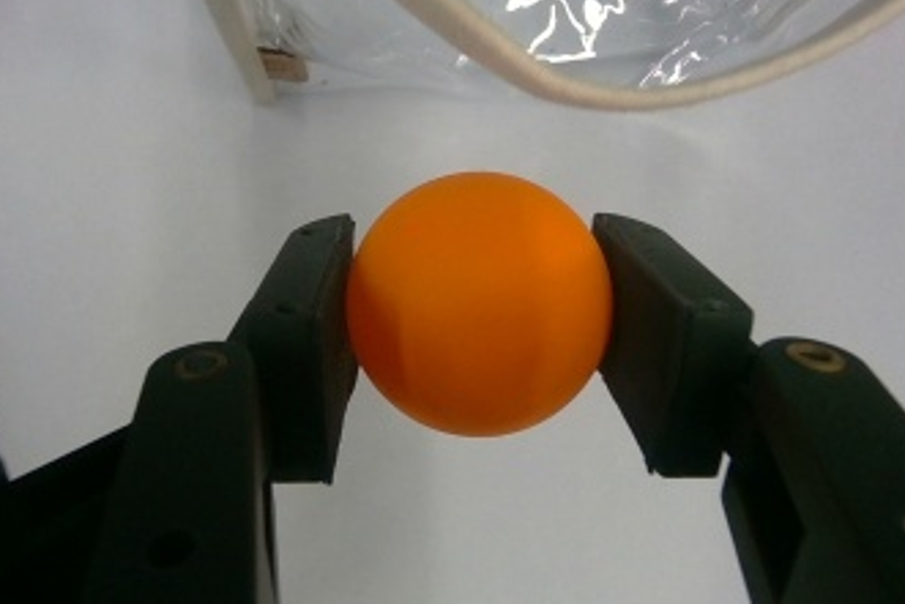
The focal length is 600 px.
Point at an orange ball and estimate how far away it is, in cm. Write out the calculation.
Pixel: (477, 280)
Opposite edges: (348, 304), (611, 304)
Apparent span = 611 − 348 = 263 px
Actual span ≈ 4.1 cm
Distance from the camera = focal length × actual span / apparent span = 600 × 4.1 / 263 = 9.4 cm
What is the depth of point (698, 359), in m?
0.075
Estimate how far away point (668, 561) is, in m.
0.309
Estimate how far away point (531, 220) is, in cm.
9.1
